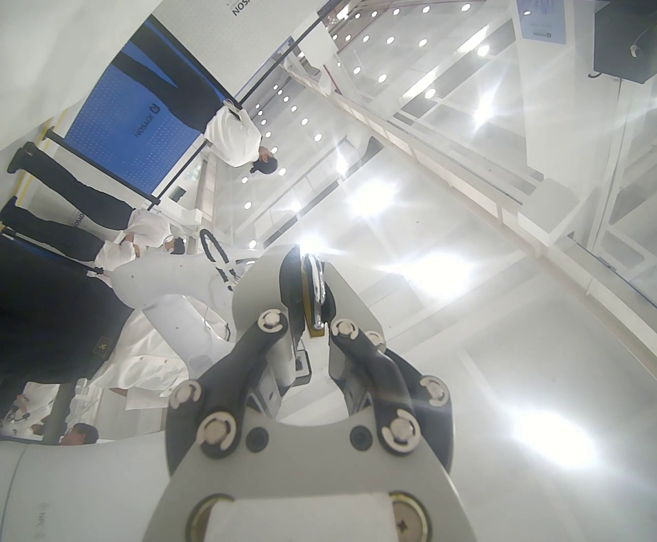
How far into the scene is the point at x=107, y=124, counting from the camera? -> 7.4 feet
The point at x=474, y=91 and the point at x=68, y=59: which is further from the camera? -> the point at x=474, y=91
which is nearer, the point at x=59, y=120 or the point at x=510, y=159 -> the point at x=59, y=120
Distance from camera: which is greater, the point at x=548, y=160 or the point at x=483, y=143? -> the point at x=483, y=143
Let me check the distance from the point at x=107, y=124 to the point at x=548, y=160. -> 19.9 feet
